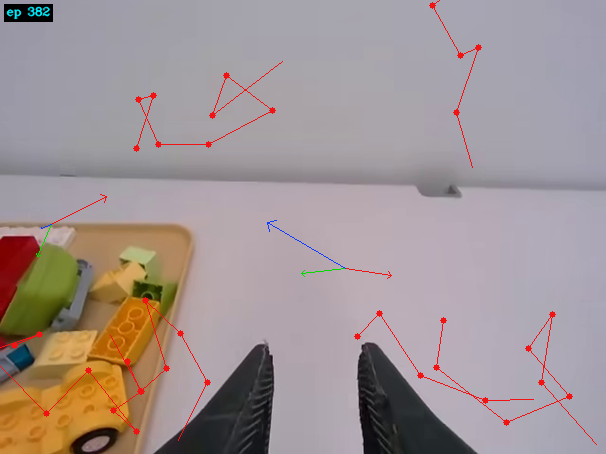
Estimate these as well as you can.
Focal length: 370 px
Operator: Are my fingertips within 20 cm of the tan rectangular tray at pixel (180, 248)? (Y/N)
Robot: N.
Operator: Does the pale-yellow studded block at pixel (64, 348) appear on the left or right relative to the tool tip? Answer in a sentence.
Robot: In this image, the pale-yellow studded block at pixel (64, 348) sits on the gripper's left.
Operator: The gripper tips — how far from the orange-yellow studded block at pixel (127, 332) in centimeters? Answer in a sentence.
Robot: Measured from the fingertips, the orange-yellow studded block at pixel (127, 332) is 29.0 cm away.
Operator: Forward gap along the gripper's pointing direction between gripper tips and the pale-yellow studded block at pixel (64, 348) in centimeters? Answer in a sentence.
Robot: Along the tool axis, the pale-yellow studded block at pixel (64, 348) sits beyond the tool tip by 15.9 cm.
